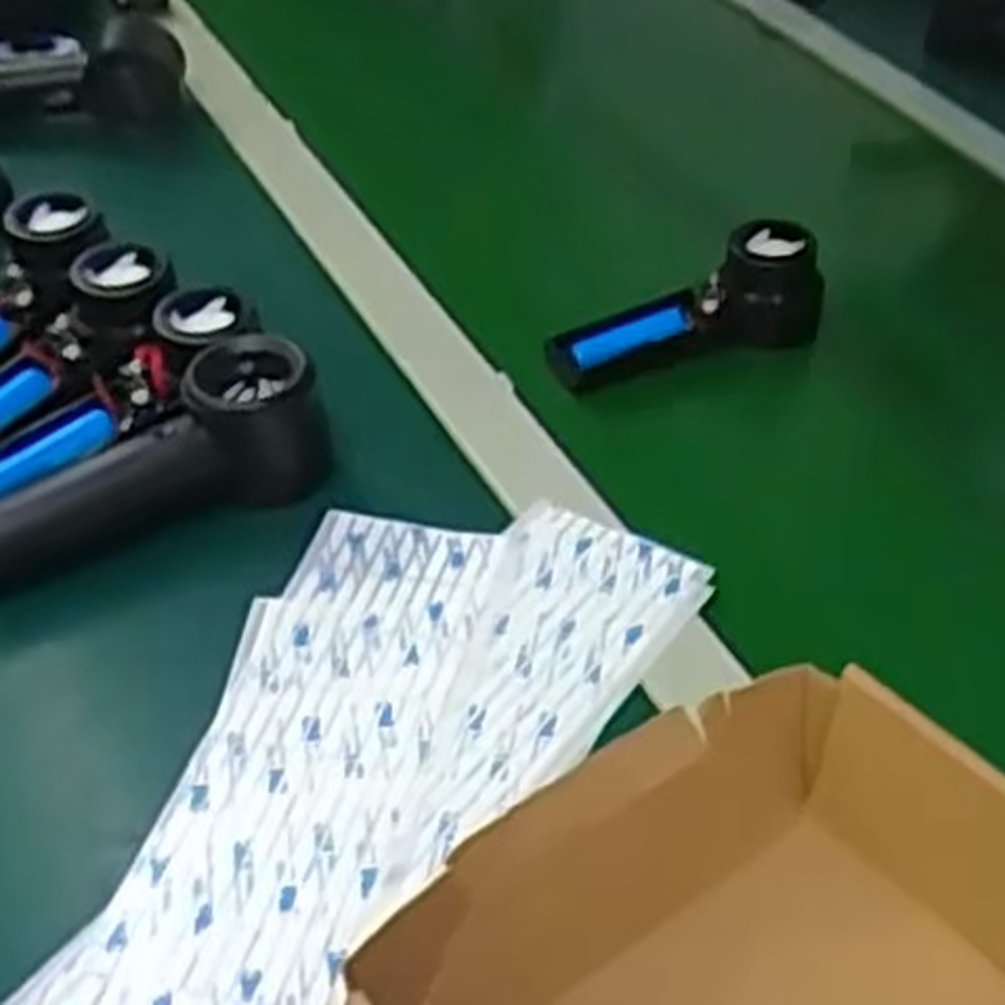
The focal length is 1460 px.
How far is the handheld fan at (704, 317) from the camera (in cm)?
78.9
